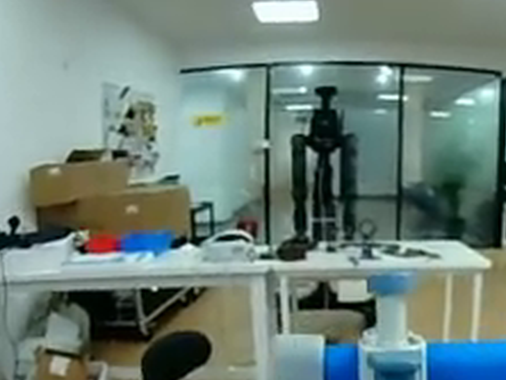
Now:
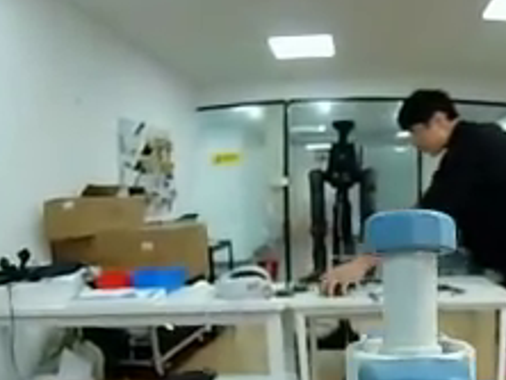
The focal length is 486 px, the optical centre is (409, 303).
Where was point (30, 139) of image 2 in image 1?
[17, 107]
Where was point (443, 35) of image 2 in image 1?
[426, 3]
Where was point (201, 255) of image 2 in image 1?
[184, 218]
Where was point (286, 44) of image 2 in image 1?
[269, 8]
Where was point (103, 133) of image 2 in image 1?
[88, 97]
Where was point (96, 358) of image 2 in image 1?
[82, 320]
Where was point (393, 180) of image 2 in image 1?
[373, 144]
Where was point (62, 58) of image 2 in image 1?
[49, 25]
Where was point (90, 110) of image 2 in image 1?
[75, 75]
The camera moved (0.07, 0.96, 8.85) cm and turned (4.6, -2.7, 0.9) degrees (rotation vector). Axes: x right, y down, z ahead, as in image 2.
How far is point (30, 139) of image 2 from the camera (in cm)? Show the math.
Same point in image 1: (17, 107)
Lens distortion: too large to triangulate
Depth ~ 216.6 cm
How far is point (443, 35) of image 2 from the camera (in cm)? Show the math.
Same point in image 1: (426, 3)
Lens distortion: too large to triangulate
Depth ~ 392.2 cm
